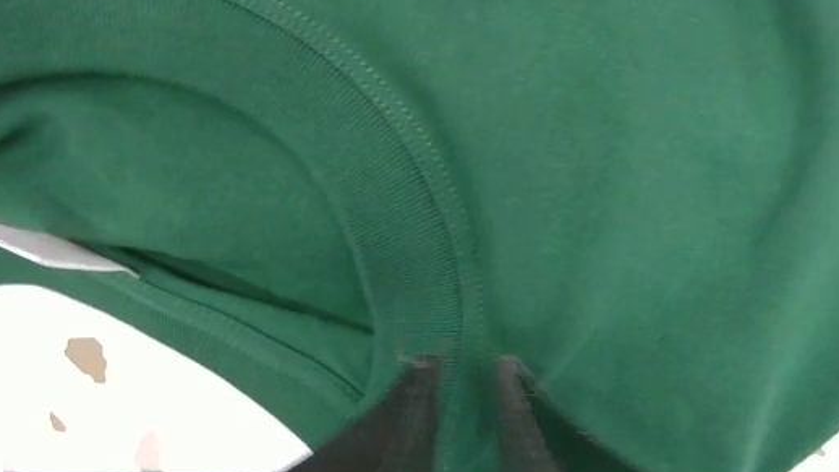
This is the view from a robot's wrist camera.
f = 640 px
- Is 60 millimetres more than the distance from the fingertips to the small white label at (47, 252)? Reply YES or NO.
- NO.
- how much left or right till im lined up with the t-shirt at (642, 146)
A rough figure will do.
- Right 0.04 metres.
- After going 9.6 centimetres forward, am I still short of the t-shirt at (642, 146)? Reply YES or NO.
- NO.
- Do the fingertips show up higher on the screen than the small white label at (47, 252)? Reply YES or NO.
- NO.
